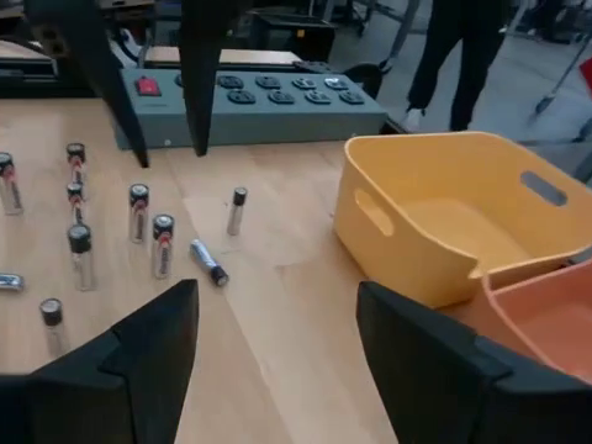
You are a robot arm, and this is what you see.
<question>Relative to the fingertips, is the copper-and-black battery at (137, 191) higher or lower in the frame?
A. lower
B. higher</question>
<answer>B. higher</answer>
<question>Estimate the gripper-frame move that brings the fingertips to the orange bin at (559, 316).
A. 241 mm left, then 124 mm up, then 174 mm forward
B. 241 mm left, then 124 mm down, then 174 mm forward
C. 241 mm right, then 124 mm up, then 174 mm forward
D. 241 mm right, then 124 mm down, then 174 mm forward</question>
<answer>D. 241 mm right, then 124 mm down, then 174 mm forward</answer>
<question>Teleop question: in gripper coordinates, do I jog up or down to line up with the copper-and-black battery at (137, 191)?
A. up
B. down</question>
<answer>B. down</answer>
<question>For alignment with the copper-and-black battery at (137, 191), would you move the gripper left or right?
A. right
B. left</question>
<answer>B. left</answer>
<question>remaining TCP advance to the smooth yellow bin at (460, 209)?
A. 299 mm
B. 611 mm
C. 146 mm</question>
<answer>A. 299 mm</answer>
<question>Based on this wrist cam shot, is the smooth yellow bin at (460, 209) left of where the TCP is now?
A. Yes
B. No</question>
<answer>B. No</answer>
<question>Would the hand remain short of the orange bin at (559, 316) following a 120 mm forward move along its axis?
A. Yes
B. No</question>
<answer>A. Yes</answer>
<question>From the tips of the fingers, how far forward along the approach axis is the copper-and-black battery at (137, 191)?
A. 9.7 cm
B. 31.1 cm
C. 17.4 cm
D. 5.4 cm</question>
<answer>C. 17.4 cm</answer>
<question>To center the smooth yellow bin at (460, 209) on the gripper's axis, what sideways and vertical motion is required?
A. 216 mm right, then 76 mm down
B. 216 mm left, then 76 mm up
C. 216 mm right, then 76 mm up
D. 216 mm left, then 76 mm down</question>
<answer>A. 216 mm right, then 76 mm down</answer>
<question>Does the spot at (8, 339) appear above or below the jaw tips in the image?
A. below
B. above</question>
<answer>A. below</answer>
